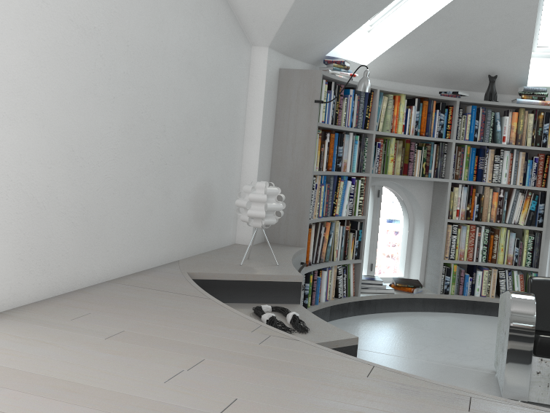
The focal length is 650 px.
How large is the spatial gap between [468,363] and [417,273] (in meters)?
1.87

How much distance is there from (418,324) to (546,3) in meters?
15.3

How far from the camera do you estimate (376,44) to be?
5707 millimetres

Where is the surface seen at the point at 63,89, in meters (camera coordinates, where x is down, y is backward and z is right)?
(-0.51, -2.83, -0.92)

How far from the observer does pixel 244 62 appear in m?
4.65

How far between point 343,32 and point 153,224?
7.86ft

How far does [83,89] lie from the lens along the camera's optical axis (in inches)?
116

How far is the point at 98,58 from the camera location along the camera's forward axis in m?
3.03

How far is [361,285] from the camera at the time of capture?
603 cm

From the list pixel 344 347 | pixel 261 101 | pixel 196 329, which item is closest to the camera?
pixel 196 329

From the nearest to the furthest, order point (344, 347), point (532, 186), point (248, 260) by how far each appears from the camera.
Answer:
point (344, 347) → point (248, 260) → point (532, 186)

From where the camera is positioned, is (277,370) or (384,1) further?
(384,1)

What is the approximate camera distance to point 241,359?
230 cm

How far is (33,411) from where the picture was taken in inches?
69.4

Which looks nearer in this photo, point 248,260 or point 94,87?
point 94,87

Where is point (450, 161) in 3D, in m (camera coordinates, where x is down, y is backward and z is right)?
(-0.43, -6.05, 1.67)

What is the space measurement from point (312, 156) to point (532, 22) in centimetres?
235

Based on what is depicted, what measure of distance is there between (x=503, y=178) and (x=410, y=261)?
4.13 feet

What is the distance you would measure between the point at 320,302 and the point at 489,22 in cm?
282

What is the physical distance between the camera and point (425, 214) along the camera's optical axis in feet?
21.1

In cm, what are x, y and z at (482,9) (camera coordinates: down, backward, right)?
(-167, -533, 175)

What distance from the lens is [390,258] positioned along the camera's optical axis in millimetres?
26675

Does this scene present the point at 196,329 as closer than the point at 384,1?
Yes
